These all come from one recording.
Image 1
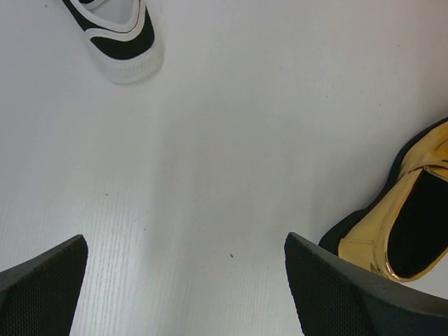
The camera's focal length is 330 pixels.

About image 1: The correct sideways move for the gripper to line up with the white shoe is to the left.
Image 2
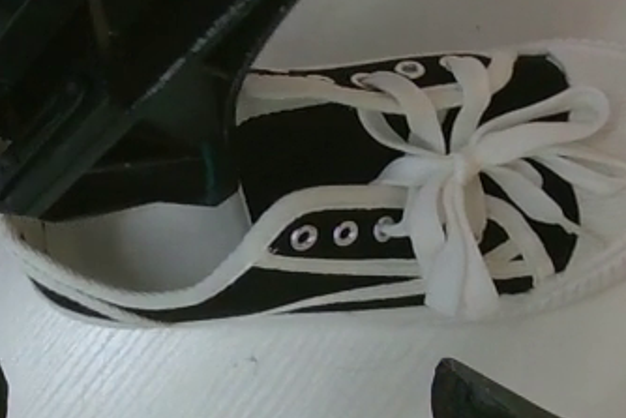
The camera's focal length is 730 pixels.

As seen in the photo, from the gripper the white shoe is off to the right.
